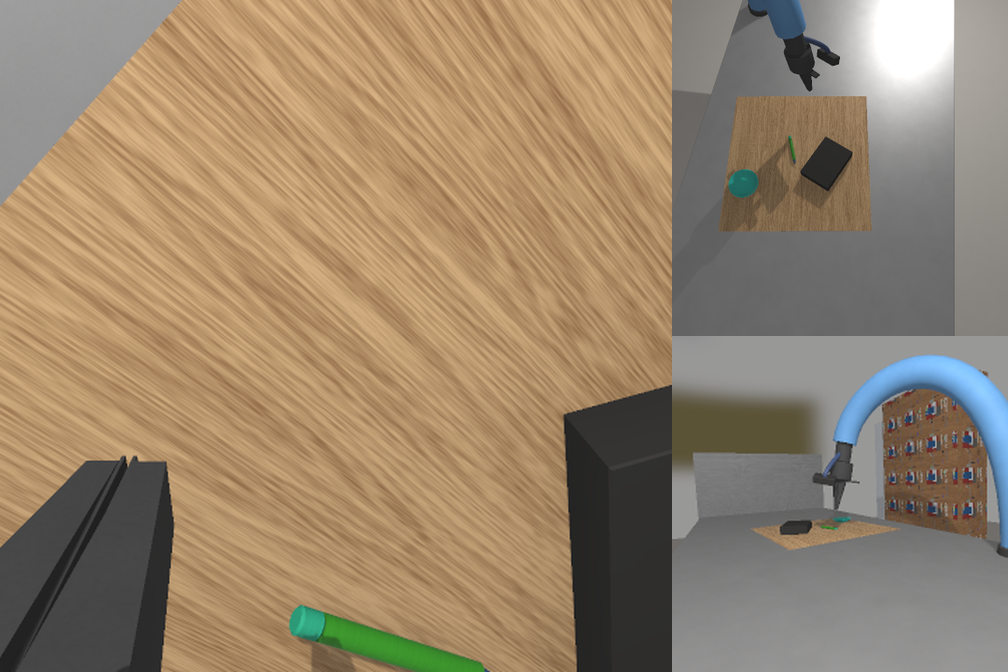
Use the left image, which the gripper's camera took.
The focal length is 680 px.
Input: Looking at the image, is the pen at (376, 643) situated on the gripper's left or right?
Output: Right!
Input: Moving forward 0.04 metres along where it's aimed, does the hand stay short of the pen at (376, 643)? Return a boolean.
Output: True
